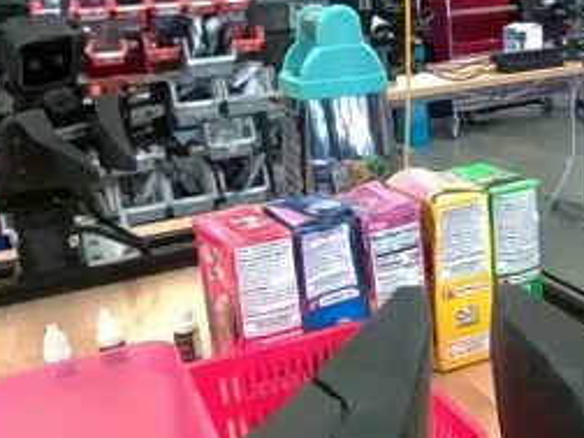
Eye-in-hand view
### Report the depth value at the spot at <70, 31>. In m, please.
The spot at <70, 31> sits about 0.582 m away.

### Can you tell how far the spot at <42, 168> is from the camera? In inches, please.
Its depth is about 22.5 in.

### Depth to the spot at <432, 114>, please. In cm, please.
Roughly 483.7 cm from the viewpoint.

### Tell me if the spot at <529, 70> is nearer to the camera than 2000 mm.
no

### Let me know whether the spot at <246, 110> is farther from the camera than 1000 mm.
yes

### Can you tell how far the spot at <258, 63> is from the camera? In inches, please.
I'd estimate 91.5 in.

